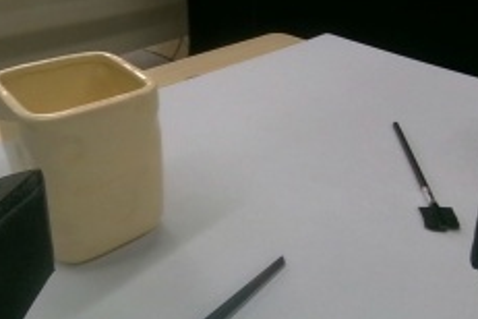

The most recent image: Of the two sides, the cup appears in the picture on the left.
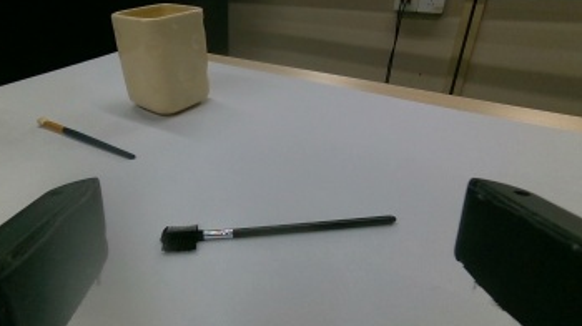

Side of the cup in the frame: left.
